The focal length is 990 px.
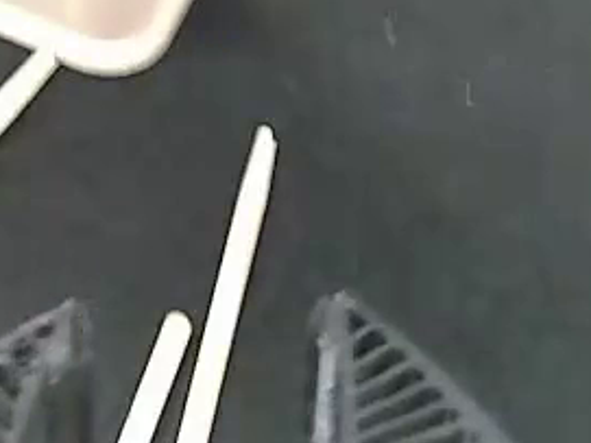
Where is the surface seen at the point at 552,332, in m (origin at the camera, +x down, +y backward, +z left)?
(0.024, -0.232, -0.056)

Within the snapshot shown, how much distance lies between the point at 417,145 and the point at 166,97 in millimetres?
62

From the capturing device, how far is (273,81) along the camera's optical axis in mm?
247

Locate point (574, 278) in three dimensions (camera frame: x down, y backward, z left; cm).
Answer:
(1.3, -24.0, -6.3)

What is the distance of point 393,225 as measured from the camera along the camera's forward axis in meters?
0.24

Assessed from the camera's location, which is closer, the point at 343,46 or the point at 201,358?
the point at 201,358

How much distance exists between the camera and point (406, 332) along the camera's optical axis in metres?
0.22

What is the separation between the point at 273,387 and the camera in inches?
8.32

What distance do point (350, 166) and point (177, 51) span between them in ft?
0.17

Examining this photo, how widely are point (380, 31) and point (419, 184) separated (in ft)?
0.15

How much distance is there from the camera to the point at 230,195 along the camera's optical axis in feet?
0.75

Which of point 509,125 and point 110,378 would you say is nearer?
point 110,378

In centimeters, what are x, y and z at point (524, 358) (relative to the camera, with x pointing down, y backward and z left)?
(3.0, -22.8, -4.9)

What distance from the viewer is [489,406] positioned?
0.722 ft

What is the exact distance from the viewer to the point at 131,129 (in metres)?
0.23

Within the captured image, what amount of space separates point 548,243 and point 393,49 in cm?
6.2

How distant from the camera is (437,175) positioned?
0.804 feet

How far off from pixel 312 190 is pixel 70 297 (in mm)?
63

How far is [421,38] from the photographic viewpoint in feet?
0.87

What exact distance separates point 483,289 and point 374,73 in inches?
2.41

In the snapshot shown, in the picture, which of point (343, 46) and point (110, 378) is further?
point (343, 46)
